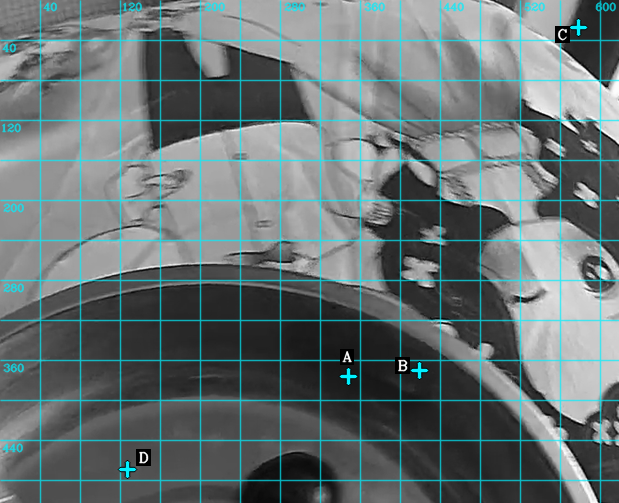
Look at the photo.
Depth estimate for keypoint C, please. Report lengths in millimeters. 729
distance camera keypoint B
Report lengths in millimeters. 164
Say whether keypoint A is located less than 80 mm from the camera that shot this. No.
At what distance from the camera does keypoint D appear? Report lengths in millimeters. 159
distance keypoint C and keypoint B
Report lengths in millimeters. 775
